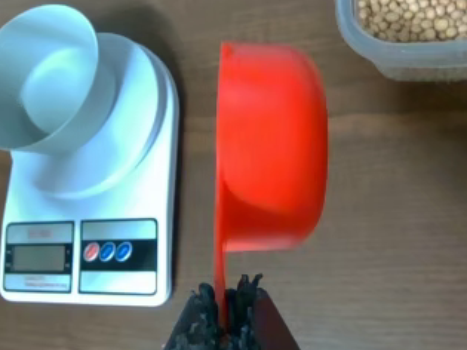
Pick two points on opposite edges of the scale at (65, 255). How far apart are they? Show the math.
Physical size ≈ 22.2 cm
Edges: (66, 301), (77, 11)
Size in the image = sqrt((77 - 66)^2 + (301 - 11)^2) = 290 px
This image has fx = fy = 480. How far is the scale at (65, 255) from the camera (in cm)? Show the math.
Depth = focal length * physical size / size in the image = 480 * 22.2 / 290 = 36.7 cm
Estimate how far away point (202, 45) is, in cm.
41.4
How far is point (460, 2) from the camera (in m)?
0.29
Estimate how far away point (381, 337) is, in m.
0.30
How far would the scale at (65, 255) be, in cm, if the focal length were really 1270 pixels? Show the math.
Depth = focal length * physical size / size in the image = 1270 * 22.2 / 290 = 97.2 cm
